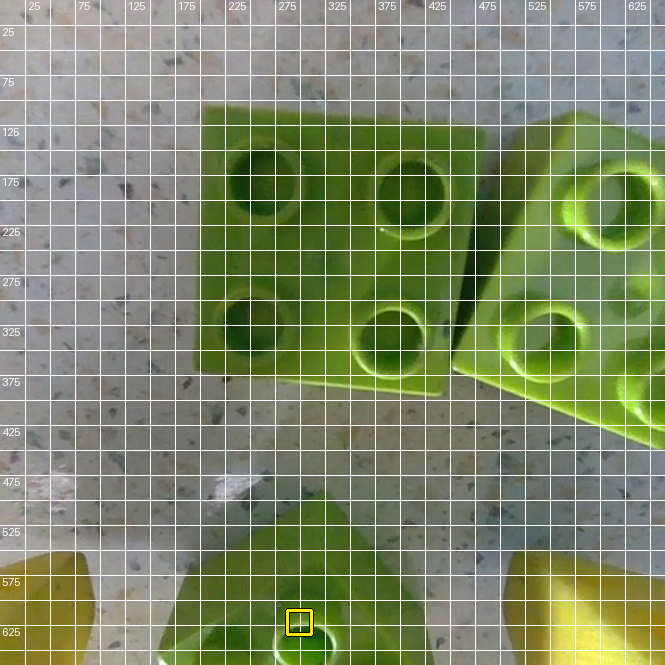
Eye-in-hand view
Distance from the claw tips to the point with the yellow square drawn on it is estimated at 16 mm.
